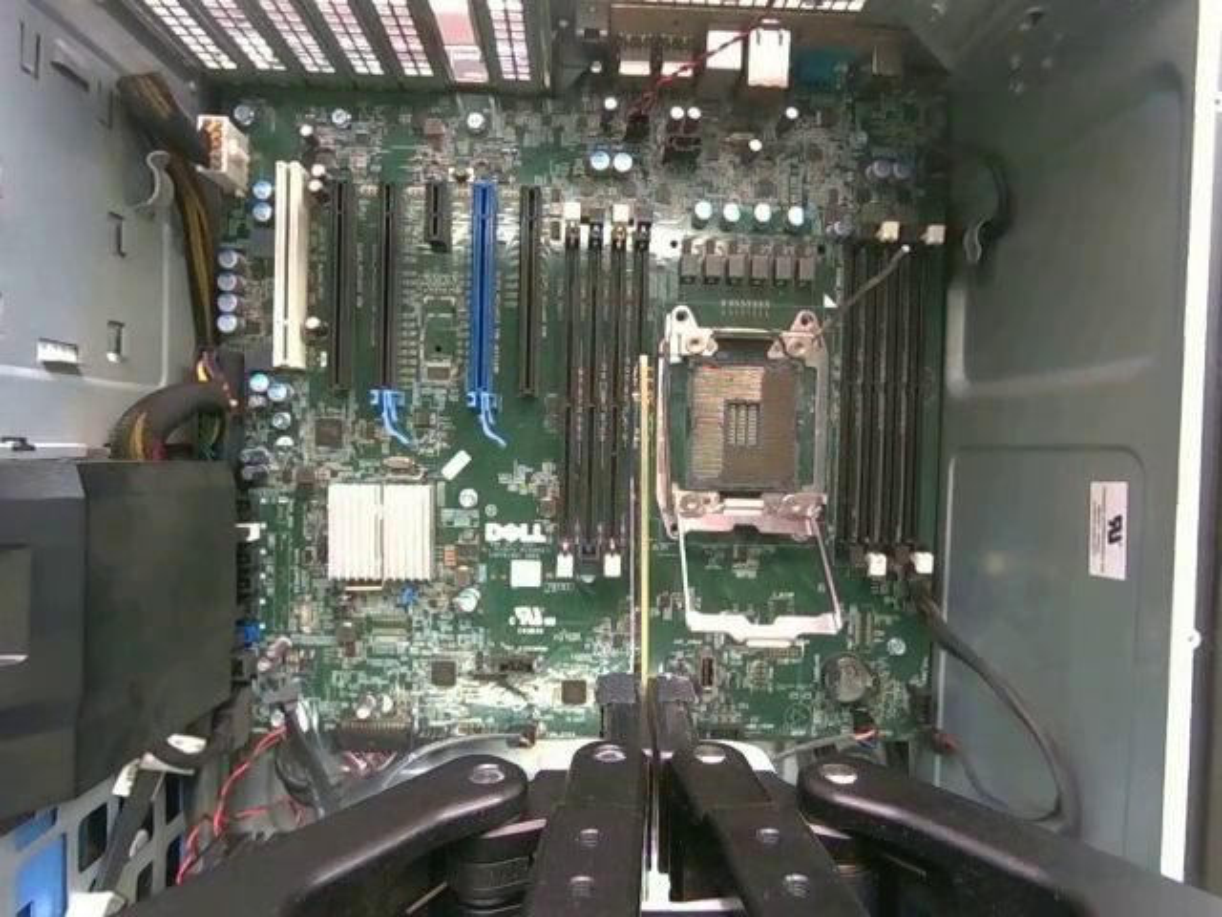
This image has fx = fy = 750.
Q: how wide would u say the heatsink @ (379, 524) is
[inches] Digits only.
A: 1.8
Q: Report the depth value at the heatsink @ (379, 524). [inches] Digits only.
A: 13.0
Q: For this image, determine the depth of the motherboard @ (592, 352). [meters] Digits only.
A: 0.334
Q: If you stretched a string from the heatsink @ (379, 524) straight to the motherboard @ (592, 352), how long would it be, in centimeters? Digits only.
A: 12.1
